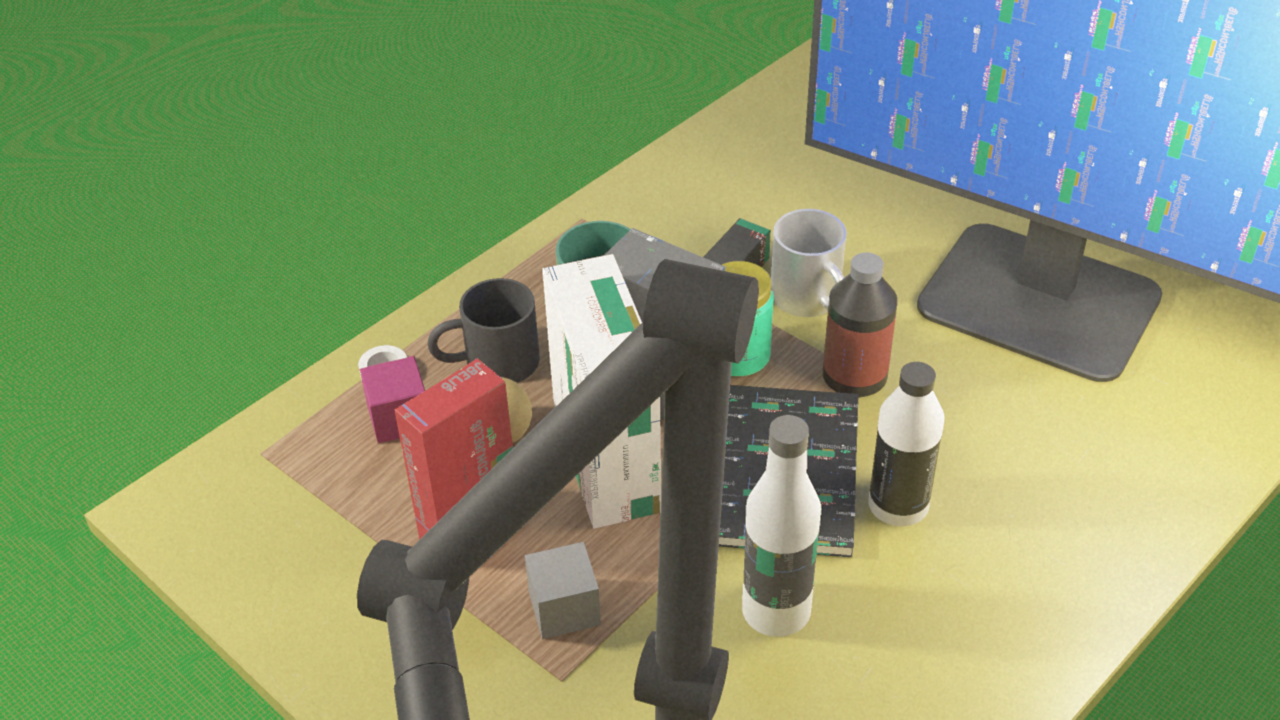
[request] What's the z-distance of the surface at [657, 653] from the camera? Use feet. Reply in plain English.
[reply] Roughly 3.7 feet from the viewpoint.
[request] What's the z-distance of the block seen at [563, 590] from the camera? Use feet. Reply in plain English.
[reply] Roughly 4.3 feet from the viewpoint.
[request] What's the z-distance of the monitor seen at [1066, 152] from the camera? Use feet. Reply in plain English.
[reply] Roughly 4.9 feet from the viewpoint.
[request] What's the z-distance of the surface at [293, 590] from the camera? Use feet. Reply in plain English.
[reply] Roughly 4.6 feet from the viewpoint.
